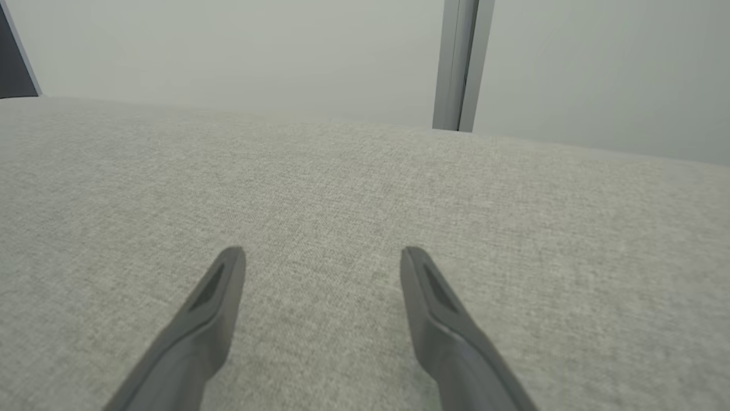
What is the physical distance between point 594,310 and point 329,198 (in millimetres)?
102

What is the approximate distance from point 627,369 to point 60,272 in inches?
6.75

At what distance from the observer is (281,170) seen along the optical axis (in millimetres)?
194

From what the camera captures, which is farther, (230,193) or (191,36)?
(191,36)

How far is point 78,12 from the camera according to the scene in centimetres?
71.6

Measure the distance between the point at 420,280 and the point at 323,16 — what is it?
1.898 feet

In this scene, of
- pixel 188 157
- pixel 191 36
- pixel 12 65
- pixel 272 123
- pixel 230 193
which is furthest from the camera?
pixel 12 65

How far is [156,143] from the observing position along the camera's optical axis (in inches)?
9.07

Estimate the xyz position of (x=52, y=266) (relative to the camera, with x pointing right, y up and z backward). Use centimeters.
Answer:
(-11.2, -2.2, -12.2)

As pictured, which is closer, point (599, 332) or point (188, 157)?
point (599, 332)

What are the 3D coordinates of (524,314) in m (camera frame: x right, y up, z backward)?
(0.043, -0.030, -0.110)

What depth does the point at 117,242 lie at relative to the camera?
13.5cm

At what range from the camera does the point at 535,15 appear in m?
0.485

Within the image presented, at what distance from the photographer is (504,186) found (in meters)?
0.183

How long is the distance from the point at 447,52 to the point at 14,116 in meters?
0.512

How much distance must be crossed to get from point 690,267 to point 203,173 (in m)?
0.200

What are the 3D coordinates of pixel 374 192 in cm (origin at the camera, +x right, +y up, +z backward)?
(0.4, 0.6, -17.6)

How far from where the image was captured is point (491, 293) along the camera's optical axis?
0.118 m

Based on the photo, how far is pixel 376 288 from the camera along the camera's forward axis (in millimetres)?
118

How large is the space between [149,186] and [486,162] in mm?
171

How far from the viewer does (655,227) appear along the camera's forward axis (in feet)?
0.502

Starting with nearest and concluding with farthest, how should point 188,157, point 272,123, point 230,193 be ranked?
point 230,193 < point 188,157 < point 272,123

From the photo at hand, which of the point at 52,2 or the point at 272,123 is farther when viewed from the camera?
the point at 52,2
